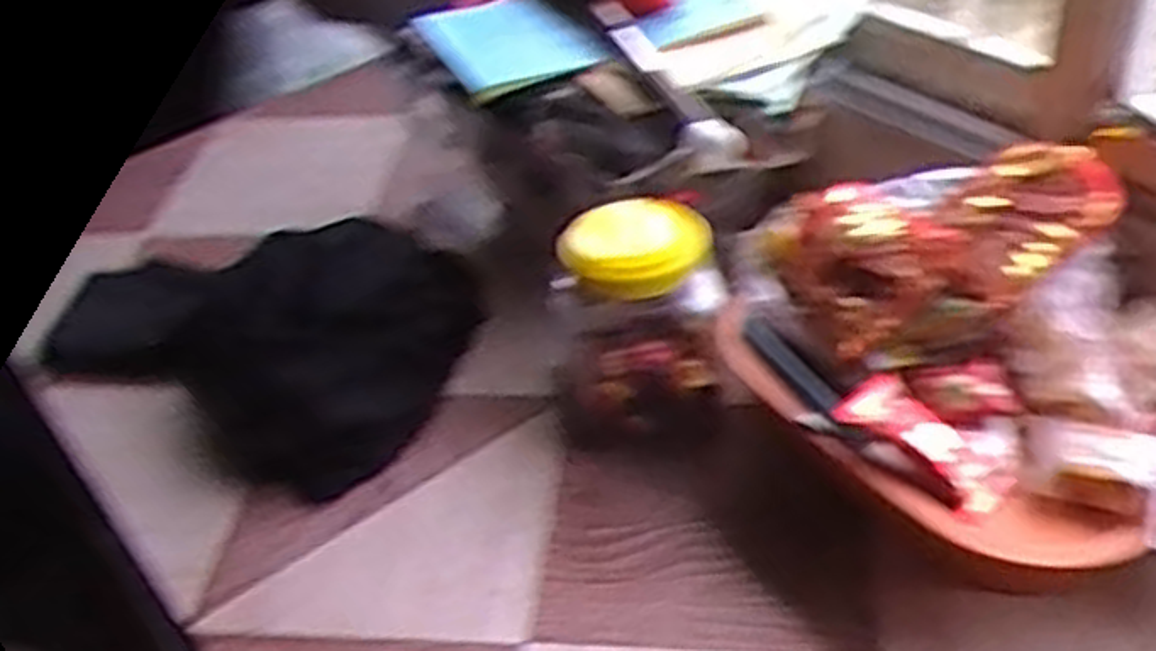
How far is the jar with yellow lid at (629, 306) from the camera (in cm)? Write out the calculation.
Edge pixels: (638, 196), (638, 446)
True span ≈ 17.5 cm
Span in the image = 446 − 196 = 250 px
Focal length ≈ 1150 px
Depth = focal length × true span / span in the image = 1150 × 17.5 / 250 = 80.5 cm
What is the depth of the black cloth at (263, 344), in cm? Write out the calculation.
Edge pixels: (85, 279), (398, 457)
True span ≈ 28.4 cm
Span in the image = √((398 − 85)² + (457 − 279)²) = 360 px
Depth = focal length × true span / span in the image = 1150 × 28.4 / 360 = 90.7 cm
